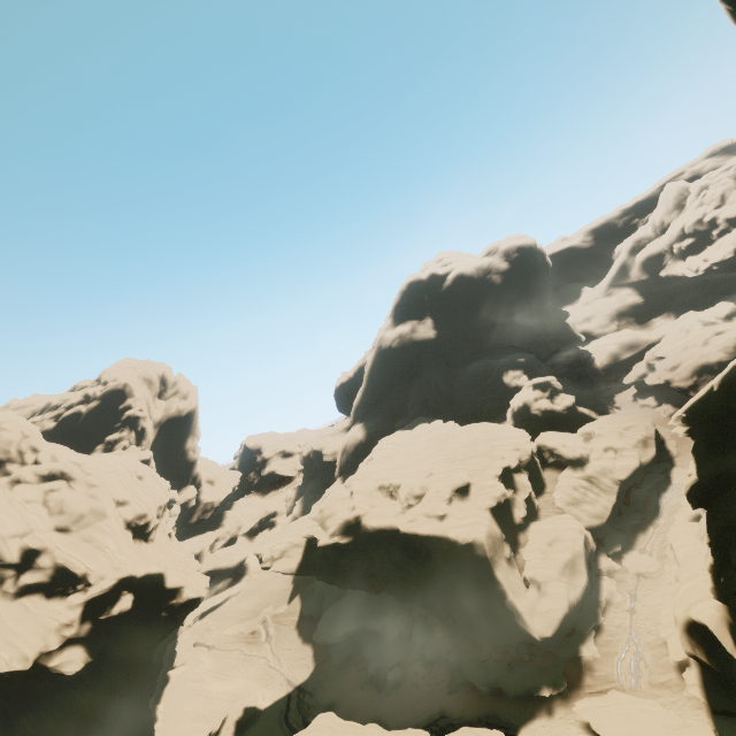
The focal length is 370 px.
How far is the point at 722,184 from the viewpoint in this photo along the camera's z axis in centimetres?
6147

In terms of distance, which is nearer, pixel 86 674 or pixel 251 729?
pixel 86 674

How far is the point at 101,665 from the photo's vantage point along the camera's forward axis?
3375 centimetres

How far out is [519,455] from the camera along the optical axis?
43.2m

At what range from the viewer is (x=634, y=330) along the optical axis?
73125 mm

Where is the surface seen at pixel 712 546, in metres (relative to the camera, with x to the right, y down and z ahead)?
(18.41, 9.56, 19.67)

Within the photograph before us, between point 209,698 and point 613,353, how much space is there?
81903 mm

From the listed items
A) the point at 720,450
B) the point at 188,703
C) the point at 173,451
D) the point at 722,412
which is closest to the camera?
the point at 722,412

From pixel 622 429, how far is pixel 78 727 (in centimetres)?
6088

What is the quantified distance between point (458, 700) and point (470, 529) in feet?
43.8

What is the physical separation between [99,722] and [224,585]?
1524 inches

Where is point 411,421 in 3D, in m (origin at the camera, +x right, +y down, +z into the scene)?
(7.87, 9.75, 67.12)

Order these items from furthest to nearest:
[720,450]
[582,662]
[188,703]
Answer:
[188,703]
[582,662]
[720,450]

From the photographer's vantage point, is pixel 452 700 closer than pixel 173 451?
Yes

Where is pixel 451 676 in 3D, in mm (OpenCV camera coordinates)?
(7434, 27532, 32812)

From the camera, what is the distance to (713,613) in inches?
843

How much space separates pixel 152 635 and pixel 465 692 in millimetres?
29057

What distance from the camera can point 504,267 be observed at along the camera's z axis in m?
75.5

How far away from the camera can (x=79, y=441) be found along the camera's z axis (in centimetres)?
5894

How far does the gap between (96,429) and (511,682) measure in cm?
6608

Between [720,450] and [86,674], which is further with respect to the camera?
[86,674]

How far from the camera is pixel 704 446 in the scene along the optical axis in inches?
790

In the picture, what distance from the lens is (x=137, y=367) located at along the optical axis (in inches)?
2852
